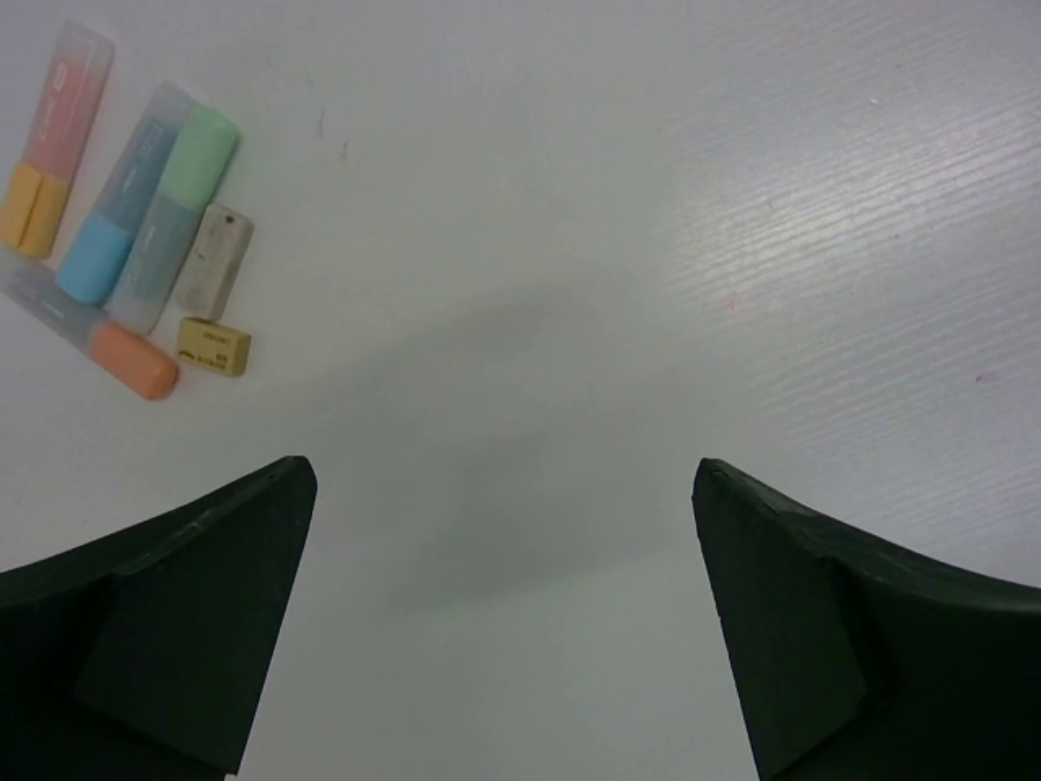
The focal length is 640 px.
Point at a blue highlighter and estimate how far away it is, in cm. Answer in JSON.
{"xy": [95, 259], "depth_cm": 31.0}
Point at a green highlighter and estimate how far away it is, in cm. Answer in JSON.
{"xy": [207, 139], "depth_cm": 29.2}
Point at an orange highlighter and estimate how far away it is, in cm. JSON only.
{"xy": [41, 179], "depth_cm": 31.0}
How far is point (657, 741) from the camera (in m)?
0.314
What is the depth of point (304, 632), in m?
0.340
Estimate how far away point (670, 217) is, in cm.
27.5
